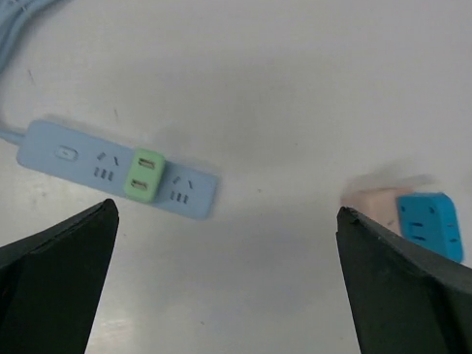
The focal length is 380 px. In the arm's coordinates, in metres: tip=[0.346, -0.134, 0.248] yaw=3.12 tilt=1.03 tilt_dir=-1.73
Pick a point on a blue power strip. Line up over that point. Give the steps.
Blue power strip: pixel (61, 151)
Where the gripper would land: (187, 215)
Offset right in the picture ≈ -0.113 m
Offset up in the picture ≈ 0.054 m
Picture right, in the arm's axes = (cos(yaw), sin(yaw)) = (cos(3.12), sin(3.12)) = (-1.000, 0.022)
Picture up, in the arm's axes = (-sin(yaw), cos(yaw)) = (-0.022, -1.000)
Move = offset right × picture right + offset up × picture up = -0.113 × (-1.000, 0.022) + 0.054 × (-0.022, -1.000) = (0.112, -0.056) m
Target = tip + move = (0.346, -0.134) + (0.112, -0.056) = (0.458, -0.190) m
Distance to move = √(0.112² + (-0.056)²) = 0.125 m
Lined up before moving (within 0.02 m)? 0.125 ≥ 0.02, so no
